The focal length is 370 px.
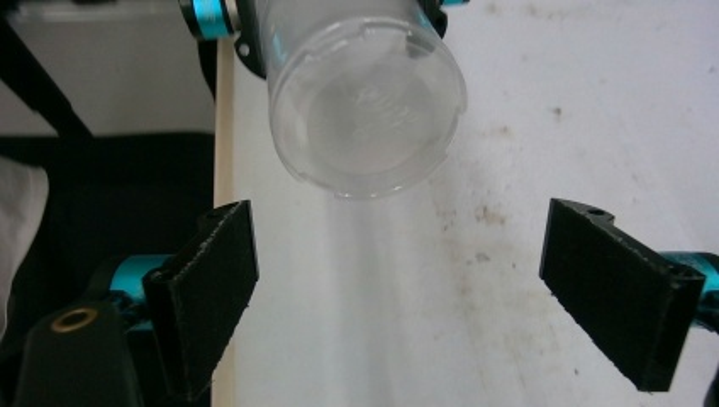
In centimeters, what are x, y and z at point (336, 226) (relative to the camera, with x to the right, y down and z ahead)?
(-1.5, 1.5, 25.1)

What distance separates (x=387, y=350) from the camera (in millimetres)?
218

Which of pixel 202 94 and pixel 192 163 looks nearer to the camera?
pixel 192 163

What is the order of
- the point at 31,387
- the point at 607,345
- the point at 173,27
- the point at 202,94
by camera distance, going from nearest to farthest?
the point at 31,387, the point at 607,345, the point at 202,94, the point at 173,27

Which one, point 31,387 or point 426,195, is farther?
point 426,195

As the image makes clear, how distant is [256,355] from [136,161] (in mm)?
341

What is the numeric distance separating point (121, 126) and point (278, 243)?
916mm

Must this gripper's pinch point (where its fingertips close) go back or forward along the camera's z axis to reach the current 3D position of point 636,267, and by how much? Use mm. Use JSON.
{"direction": "back", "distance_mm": 41}

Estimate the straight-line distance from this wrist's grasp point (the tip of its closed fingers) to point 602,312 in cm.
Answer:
5.7

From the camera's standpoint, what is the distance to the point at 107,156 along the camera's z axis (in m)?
0.453

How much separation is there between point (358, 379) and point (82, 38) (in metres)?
1.299

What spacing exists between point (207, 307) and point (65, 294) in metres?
0.368

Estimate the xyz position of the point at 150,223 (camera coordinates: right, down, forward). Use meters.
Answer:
(-0.221, 0.020, 0.390)

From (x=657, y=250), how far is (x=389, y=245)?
0.588 feet

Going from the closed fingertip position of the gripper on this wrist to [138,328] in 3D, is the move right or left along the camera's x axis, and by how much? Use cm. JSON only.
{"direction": "left", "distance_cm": 4.8}

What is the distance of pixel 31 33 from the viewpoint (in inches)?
41.92

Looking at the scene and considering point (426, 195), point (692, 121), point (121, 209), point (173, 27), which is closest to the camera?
point (426, 195)

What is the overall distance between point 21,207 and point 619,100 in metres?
0.558

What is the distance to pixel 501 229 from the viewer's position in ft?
0.822

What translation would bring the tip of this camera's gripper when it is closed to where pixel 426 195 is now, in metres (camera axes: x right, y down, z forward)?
(0.039, -0.014, 0.149)

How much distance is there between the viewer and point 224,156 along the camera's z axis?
0.272 meters

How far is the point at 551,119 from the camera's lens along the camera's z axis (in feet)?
0.952

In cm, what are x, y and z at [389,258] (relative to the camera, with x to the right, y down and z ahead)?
(2.0, 3.6, 24.2)

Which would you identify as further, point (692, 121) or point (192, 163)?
point (192, 163)

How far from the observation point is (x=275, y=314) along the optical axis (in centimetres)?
22.6

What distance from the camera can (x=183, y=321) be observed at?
0.065 meters

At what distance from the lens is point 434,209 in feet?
0.843
